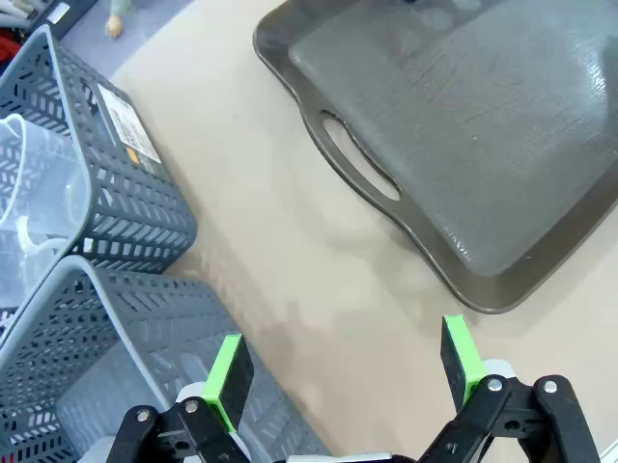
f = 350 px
[request] Do you think the point at (157, 427) or the point at (101, 261) is closer to the camera? Answer in a sentence.
[reply] Checking the point at (157, 427) against the point at (101, 261), the one with less depth is the point at (157, 427).
[request] Do you think the point at (221, 282) or the point at (484, 300) is closer to the camera? Answer in a sentence.
[reply] Checking the point at (221, 282) against the point at (484, 300), the one with less depth is the point at (484, 300).
[request] Do you think the point at (106, 447) or the point at (550, 330) is closer to the camera? Answer in a sentence.
[reply] Checking the point at (106, 447) against the point at (550, 330), the one with less depth is the point at (550, 330).
[request] How far off is the point at (386, 108) from whoever took this picture, in cm? Round it. Answer in a sentence.
[reply] The camera sees the point at (386, 108) at a depth of 25 cm.
[request] Distance, the point at (550, 330) to the point at (221, 282), in cm? Round it. Answer in a sentence.
[reply] The point at (550, 330) and the point at (221, 282) sit about 25 cm from each other.
[request] Estimate, in the real 3D scene, the distance from the point at (386, 108) to the point at (106, 447). Use cm. Round it. Answer in a sentence.
[reply] In the real scene, the point at (386, 108) and the point at (106, 447) are separated by 39 cm, point to point.
